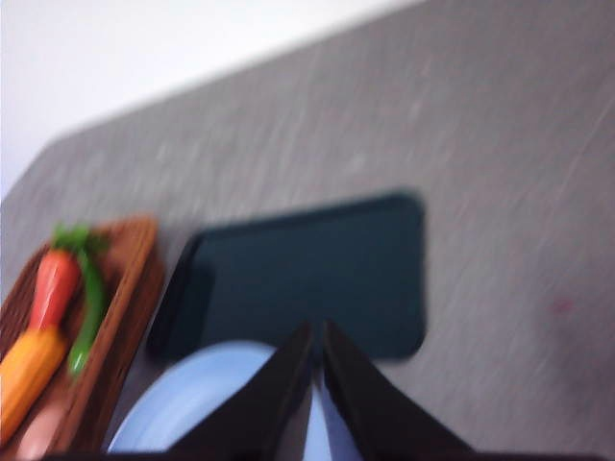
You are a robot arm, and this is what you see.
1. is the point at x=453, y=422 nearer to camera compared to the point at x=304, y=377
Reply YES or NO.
NO
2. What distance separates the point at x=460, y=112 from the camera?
43.3 centimetres
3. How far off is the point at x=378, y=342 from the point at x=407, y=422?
25.0 centimetres
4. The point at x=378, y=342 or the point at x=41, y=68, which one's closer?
The point at x=378, y=342
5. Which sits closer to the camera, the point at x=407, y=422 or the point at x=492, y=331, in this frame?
The point at x=407, y=422
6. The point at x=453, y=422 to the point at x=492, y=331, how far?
6.5 centimetres
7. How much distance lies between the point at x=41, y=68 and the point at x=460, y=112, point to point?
75.8 centimetres
